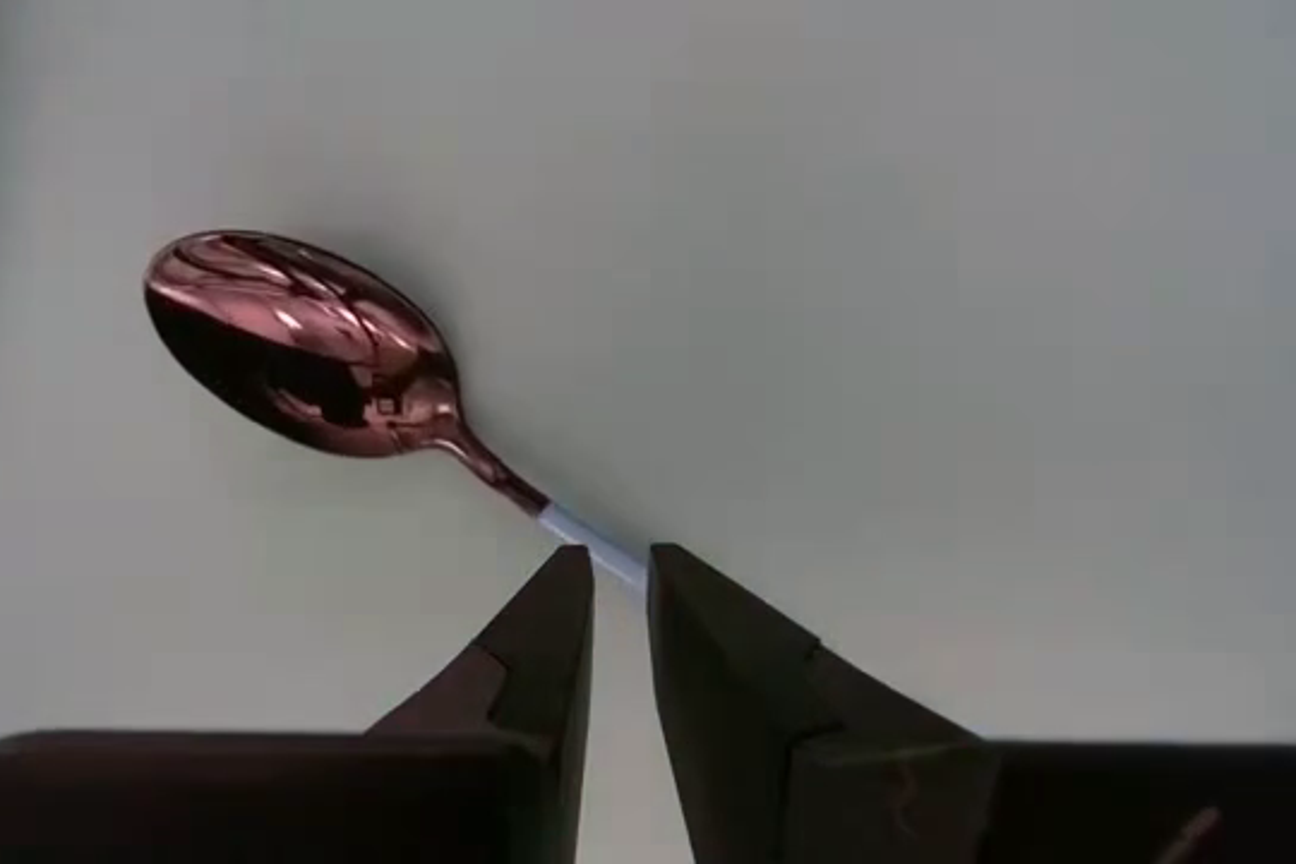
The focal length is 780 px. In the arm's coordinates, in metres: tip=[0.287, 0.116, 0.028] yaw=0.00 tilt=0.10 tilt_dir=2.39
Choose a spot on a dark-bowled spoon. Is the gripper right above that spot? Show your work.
Dark-bowled spoon: at (308, 344)
Going straight down, the gripper lands at: (612, 463)
Gap right in the image ≈ -0.057 m
Gap up in the image ≈ 0.026 m
Image right, in the arm's axes = (cos(yaw), sin(yaw)) = (cos(0.00), sin(0.00)) = (1.000, 0.000)
Image up, in the arm's axes = (-sin(yaw), cos(yaw)) = (0.000, 1.000)
Move = gap right · image right + gap up · image up = -0.057 · (1.000, 0.000) + 0.026 · (0.000, 1.000) = (-0.057, 0.026) m
Target = tip + move = (0.287, 0.116) + (-0.057, 0.026) = (0.230, 0.142) m
Distance to move = √((-0.057)² + 0.026²) = 0.063 m
Lined up (within 0.02 m)? 0.063 ≥ 0.02, so no
